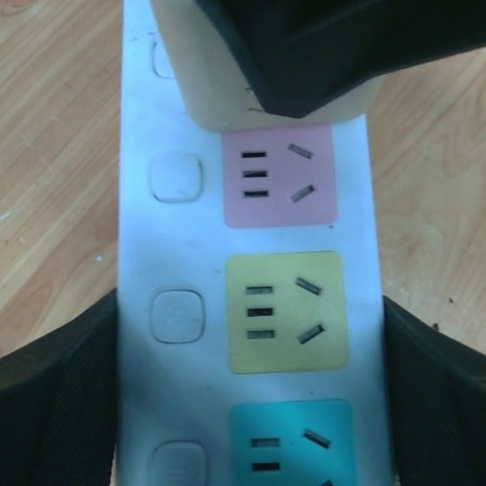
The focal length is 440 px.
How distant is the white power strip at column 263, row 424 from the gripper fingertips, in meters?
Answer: 0.044m
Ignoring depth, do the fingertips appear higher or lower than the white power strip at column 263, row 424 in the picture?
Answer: higher
